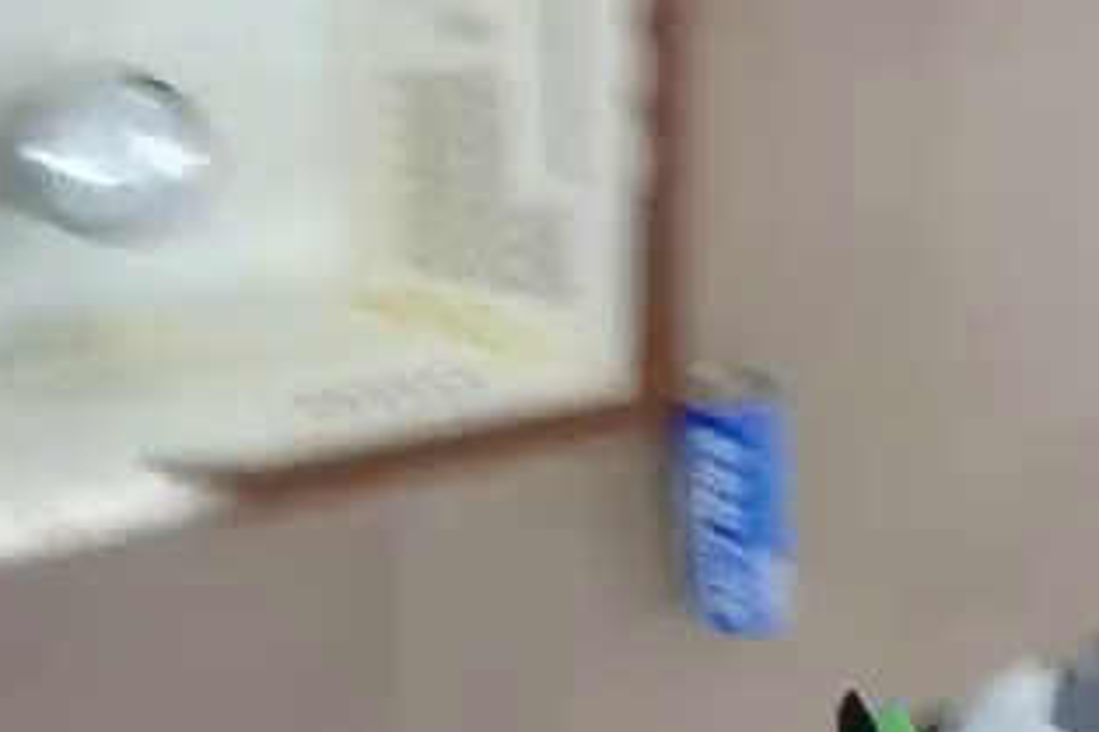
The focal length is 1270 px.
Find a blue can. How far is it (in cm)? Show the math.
Pixel: (729, 436)
Edges: (677, 504), (789, 504)
Size in the image = 789 - 677 = 112 px
True size ~ 5.8 cm
Distance = focal length * true size / size in the image = 1270 * 5.8 / 112 = 65.8 cm
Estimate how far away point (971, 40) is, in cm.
69.4
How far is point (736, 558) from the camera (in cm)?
63.5
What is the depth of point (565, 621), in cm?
64.9
